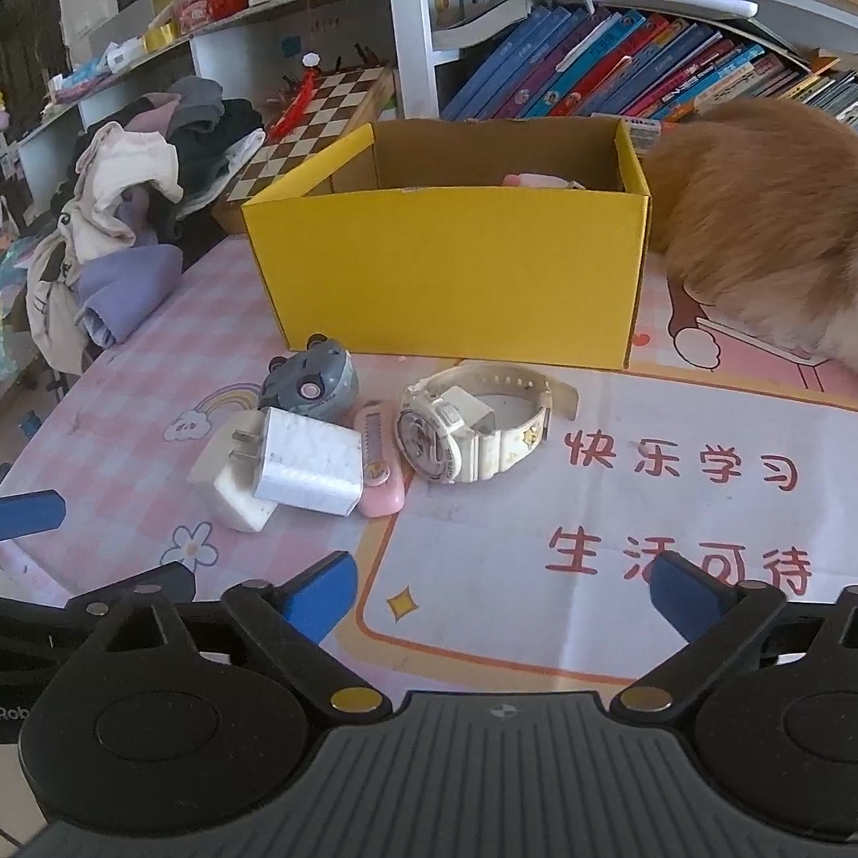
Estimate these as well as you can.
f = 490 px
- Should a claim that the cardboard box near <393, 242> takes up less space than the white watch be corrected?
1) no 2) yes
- 2)
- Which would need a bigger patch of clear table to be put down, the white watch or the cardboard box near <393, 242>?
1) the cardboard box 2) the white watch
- 1)
